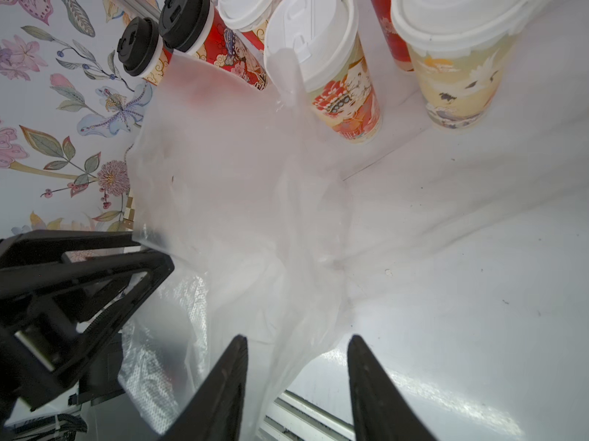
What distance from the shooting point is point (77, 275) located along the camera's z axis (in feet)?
0.404

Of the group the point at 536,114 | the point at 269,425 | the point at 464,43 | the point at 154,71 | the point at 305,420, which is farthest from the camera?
the point at 154,71

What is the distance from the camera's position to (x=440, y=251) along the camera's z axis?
0.923ft

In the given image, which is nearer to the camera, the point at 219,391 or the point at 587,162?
the point at 219,391

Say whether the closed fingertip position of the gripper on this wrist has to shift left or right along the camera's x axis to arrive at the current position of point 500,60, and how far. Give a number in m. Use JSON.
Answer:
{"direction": "right", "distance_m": 0.151}

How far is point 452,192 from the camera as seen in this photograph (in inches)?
11.10

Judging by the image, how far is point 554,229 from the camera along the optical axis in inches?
9.26

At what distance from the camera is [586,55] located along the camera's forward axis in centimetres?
23.7

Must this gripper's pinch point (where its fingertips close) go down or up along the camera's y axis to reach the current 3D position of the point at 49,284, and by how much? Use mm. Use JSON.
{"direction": "up", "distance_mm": 20}

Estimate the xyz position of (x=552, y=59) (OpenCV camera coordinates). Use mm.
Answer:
(269, -156, 250)

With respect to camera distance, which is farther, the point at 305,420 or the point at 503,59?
the point at 305,420

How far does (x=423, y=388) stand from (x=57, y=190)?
0.808 metres

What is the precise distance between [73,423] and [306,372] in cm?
67.8

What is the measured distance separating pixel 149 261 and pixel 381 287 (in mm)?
257

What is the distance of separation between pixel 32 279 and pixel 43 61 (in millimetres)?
714

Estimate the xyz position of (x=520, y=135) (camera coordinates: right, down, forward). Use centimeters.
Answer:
(23.9, -8.4, 25.6)

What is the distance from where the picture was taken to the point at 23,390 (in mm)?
119

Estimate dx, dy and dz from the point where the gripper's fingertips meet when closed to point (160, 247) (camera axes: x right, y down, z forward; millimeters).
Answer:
(-87, -32, 62)

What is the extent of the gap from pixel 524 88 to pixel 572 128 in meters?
0.060

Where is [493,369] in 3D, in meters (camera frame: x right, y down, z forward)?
(0.195, 0.137, 0.247)

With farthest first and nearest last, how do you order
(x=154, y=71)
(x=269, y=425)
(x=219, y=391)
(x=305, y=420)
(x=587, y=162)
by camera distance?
1. (x=154, y=71)
2. (x=269, y=425)
3. (x=305, y=420)
4. (x=587, y=162)
5. (x=219, y=391)

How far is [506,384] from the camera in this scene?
240 mm

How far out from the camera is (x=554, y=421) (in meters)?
0.222

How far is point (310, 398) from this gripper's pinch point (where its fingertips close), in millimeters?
298

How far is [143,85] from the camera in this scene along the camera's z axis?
2.359 ft

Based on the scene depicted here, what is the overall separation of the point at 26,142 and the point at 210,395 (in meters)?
0.759
